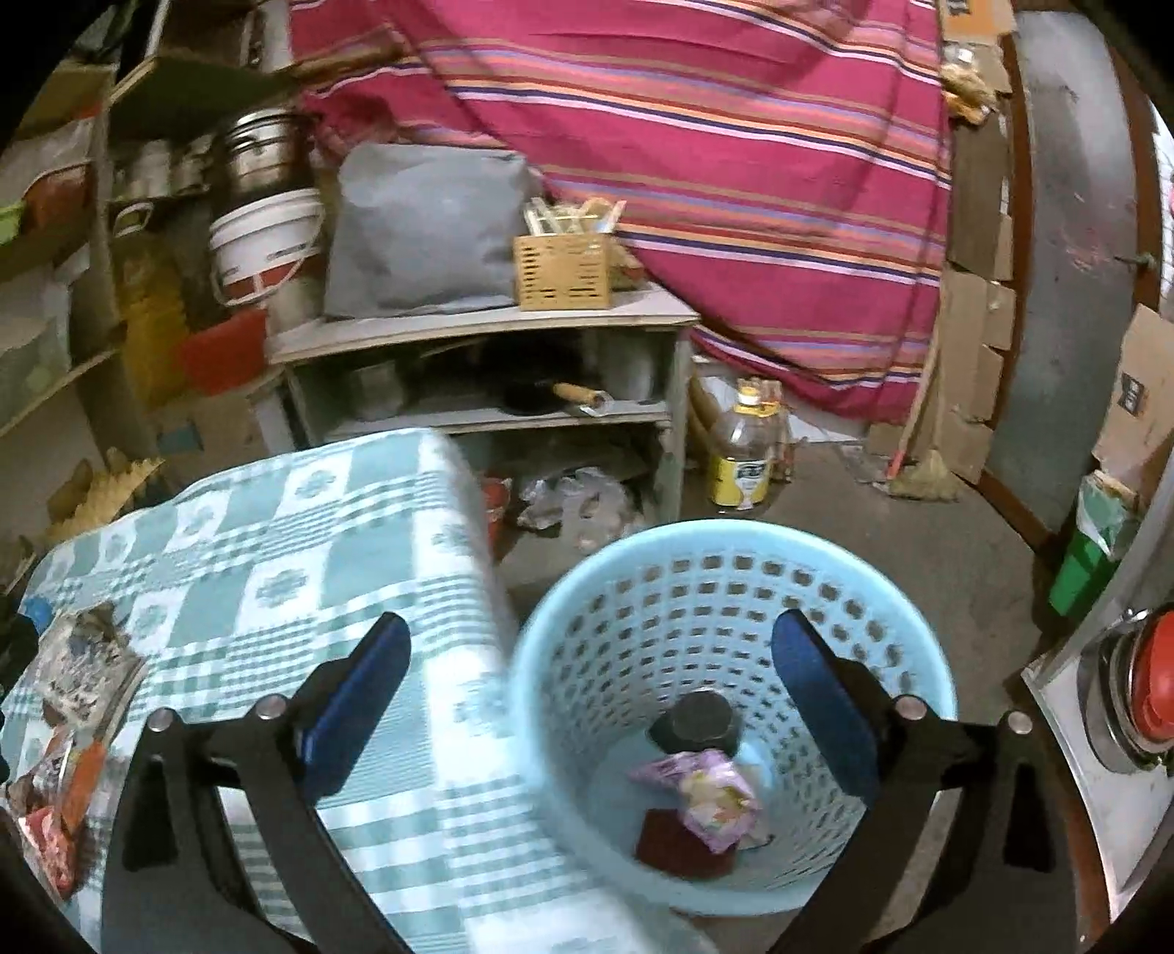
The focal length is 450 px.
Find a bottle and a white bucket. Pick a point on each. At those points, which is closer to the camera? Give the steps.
Bottle: at (743, 439), depth: about 101.7 cm
White bucket: at (266, 243), depth: about 68.7 cm
Compare the depths: 68.7 < 101.7
Answer: white bucket
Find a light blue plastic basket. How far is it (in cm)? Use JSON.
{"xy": [674, 607], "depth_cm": 32.8}
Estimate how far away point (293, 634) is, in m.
0.25
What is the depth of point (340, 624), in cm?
25.9
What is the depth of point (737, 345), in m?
1.12
